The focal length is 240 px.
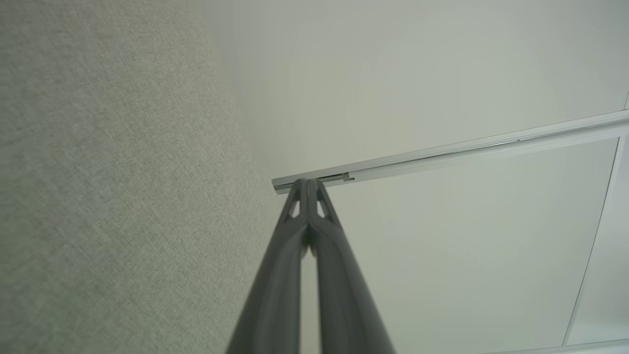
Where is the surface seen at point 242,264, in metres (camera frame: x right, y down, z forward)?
(-0.082, 0.107, 0.271)

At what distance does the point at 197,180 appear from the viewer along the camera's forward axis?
233 millimetres

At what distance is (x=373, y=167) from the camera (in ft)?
2.305

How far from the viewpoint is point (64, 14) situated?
141 millimetres

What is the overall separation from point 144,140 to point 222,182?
10.1 cm

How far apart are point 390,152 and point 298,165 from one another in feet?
0.913

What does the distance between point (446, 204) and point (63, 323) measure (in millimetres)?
795

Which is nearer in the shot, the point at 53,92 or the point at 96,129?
the point at 53,92

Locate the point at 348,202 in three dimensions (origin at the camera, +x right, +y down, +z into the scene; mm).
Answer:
(109, 108, 785)

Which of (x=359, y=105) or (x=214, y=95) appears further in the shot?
(x=359, y=105)

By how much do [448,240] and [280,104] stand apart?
0.663m

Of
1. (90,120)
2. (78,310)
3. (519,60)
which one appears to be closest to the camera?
(78,310)

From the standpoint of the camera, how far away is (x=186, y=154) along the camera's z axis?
8.85 inches

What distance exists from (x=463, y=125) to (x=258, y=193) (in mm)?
546

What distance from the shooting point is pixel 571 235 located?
0.678m

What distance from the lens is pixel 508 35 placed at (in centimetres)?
51.8

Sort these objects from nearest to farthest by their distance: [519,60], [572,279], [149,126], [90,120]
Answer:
[90,120]
[149,126]
[519,60]
[572,279]

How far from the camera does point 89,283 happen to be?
130 millimetres

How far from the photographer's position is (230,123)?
32.6 centimetres

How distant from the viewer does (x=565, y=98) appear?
0.549 metres

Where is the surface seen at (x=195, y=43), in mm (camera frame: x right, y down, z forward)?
(-144, -154, 287)

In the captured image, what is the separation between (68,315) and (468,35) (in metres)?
0.735

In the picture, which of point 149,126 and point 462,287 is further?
point 462,287
